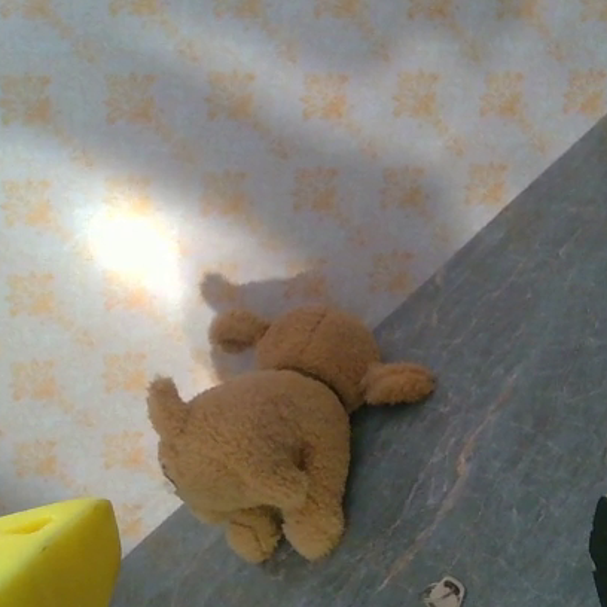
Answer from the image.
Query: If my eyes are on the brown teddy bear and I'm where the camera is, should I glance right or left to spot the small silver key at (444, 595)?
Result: right
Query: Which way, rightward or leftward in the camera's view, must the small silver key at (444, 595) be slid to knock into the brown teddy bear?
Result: leftward
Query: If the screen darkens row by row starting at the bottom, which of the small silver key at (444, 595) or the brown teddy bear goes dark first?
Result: the small silver key
